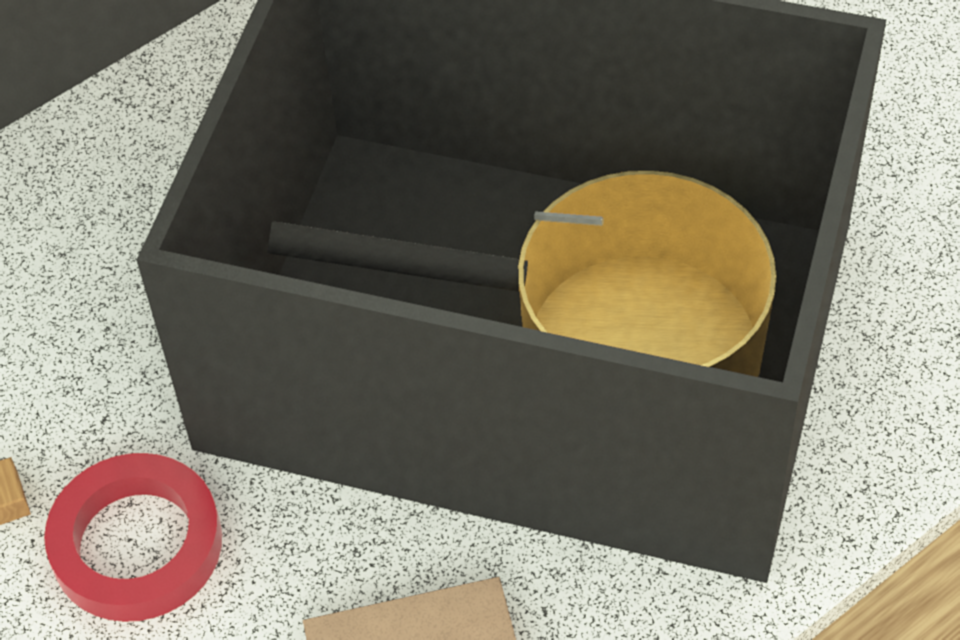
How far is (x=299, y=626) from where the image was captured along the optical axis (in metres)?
1.332

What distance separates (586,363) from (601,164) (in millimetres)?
348

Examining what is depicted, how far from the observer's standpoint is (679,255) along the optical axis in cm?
147.2

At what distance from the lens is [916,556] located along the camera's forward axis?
234.8 cm

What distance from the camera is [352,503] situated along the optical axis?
1.383 meters

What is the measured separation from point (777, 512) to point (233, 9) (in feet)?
2.142

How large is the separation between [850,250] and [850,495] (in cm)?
20.4

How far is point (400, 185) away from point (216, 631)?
37.9 centimetres

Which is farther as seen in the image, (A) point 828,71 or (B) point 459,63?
(B) point 459,63

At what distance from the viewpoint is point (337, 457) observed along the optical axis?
1.361 m

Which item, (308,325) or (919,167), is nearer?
(308,325)

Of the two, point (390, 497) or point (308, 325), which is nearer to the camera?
point (308, 325)

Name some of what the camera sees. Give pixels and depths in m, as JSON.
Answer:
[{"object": "pot", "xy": [612, 276], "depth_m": 1.473}]

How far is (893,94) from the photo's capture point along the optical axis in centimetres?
157.0

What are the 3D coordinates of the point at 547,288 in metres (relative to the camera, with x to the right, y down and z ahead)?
(0.048, -0.022, 1.457)

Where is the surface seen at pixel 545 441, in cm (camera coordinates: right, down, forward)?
(4.0, 7.5, 126.9)

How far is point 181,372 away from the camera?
132.7 cm

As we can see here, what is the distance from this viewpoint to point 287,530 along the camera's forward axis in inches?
54.04
